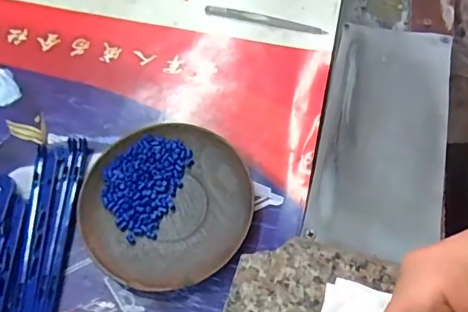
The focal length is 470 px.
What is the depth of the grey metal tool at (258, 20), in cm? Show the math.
Edges: (204, 8), (328, 32)
True size parallel to the image plane ≈ 11.0 cm
Size in the image = √((328 − 204)² + (32 − 8)²) = 126 px
Depth = focal length × true size ÷ size in the image = 470 × 11.0 ÷ 126 = 41.0 cm
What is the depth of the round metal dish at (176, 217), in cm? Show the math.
Edges: (77, 206), (254, 206)
True size parallel to the image plane ≈ 12.3 cm
Size in the image = 254 − 77 = 177 px
Depth = focal length × true size ÷ size in the image = 470 × 12.3 ÷ 177 = 32.7 cm
